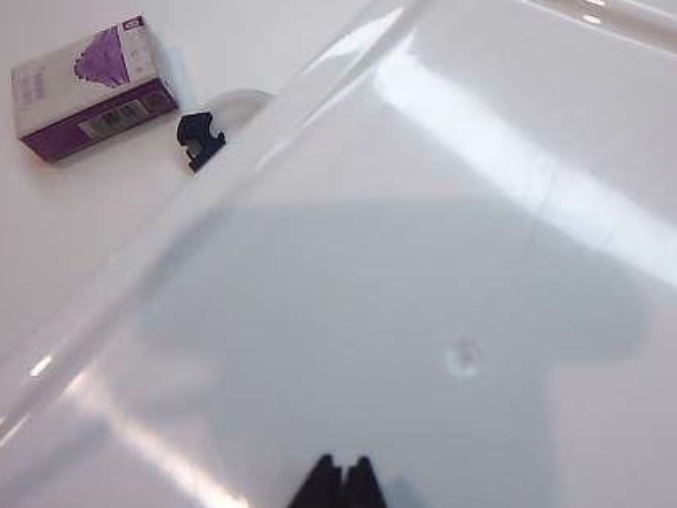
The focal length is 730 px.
how far is the clip at column 199, row 134 from the point at column 53, row 323 in real life
Report lengths in millimeters. about 103 mm
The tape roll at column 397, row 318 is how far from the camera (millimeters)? I don't see a tape roll.
What depth does the camera see the point at column 218, row 139 at (millimeters)? about 346 mm
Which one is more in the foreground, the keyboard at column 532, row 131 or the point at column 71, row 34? There isn't a keyboard in this view.
Do you have the box in sight? yes
Guess how far the point at column 123, row 157 is from the lens. Report lengths in millimeters. about 381 mm
